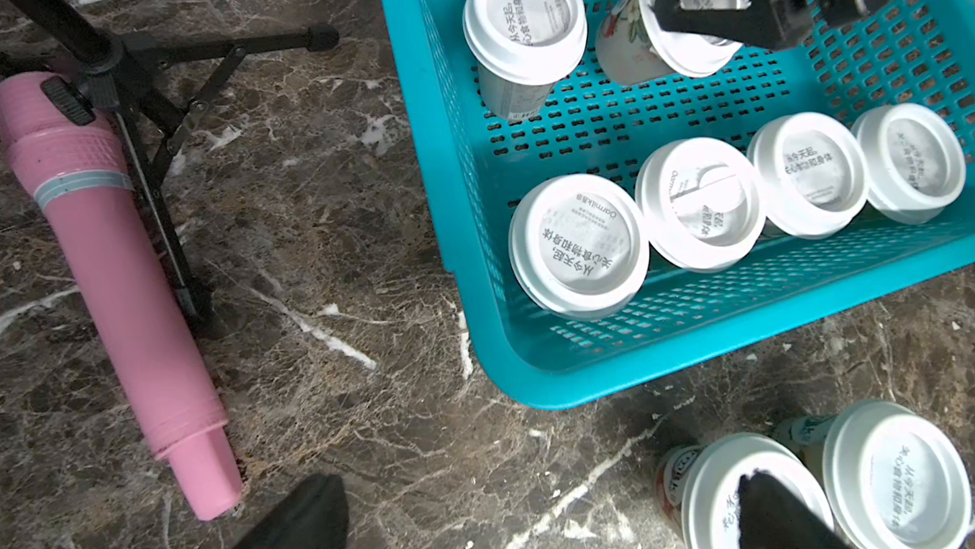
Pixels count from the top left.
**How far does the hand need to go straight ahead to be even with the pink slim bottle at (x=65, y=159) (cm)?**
15.6 centimeters

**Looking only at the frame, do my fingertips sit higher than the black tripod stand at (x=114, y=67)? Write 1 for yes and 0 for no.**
0

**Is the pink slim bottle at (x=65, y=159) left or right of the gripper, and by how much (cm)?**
23.8 centimeters to the left

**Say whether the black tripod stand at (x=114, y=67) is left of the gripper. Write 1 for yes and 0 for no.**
1

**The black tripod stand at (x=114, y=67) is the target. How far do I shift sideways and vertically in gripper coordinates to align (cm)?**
19.4 centimeters to the left / 5.9 centimeters up

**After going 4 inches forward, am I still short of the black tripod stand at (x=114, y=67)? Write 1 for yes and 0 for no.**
1

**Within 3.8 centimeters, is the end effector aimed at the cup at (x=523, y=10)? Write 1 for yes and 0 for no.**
0

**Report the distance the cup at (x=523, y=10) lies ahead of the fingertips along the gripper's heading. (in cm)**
22.1 centimeters

